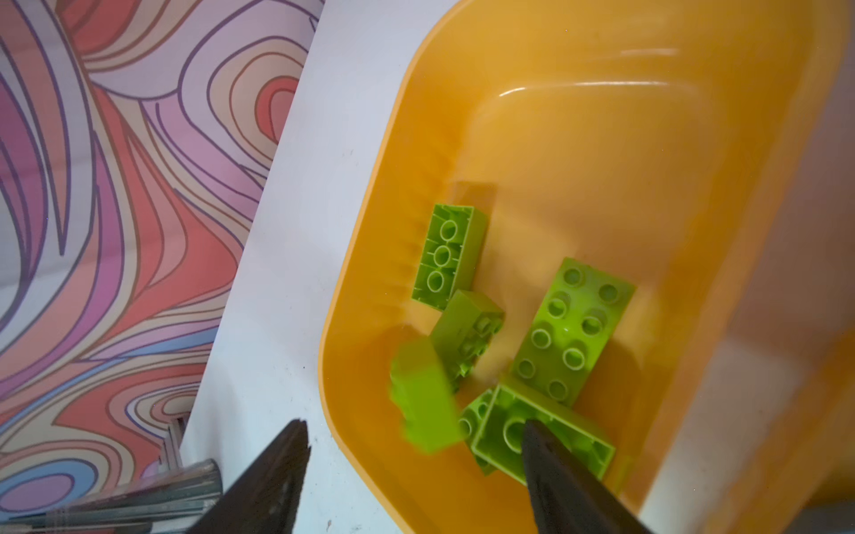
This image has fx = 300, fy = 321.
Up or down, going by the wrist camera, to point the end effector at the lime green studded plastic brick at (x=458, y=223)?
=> Per the wrist feed, pointing the jaws at the lime green studded plastic brick at (x=458, y=223) needs a move up.
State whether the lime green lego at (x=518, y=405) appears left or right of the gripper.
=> The side of the gripper that the lime green lego at (x=518, y=405) is on is the right.
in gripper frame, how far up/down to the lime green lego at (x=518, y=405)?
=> The up/down move of the end effector in its own frame that lines it up with the lime green lego at (x=518, y=405) is 3.2 cm down.
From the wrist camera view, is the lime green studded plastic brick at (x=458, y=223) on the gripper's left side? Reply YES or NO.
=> NO
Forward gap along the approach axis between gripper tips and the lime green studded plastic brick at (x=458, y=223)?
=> Ignoring sideways offset, the lime green studded plastic brick at (x=458, y=223) is ahead of the fingertips along the approach axis by 12.2 cm.
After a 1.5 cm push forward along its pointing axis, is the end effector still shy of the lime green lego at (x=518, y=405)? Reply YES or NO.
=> YES
